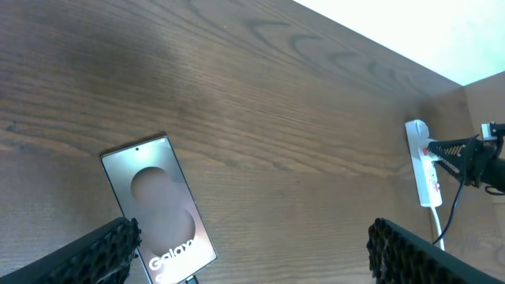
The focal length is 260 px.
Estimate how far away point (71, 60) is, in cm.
28.5
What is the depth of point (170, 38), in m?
0.355
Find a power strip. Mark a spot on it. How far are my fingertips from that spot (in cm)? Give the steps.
Where the fingertips would meet: at (252, 233), depth ≈ 9.5 cm
Power strip: at (423, 157), depth ≈ 59.3 cm
Forward = object depth - fingertip depth = 59.3 - 9.5 = 49.8 cm
Right of the fingertips ≈ 39.4 cm
Down from the fingertips ≈ 0.1 cm
Straight-line distance = sqrt(forward^2 + right^2 + down^2) = sqrt(49.8^2 + 39.4^2 + 0.1^2) = 63.5 cm
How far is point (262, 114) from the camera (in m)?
0.410
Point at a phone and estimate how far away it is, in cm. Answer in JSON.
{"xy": [176, 248], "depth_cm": 28.7}
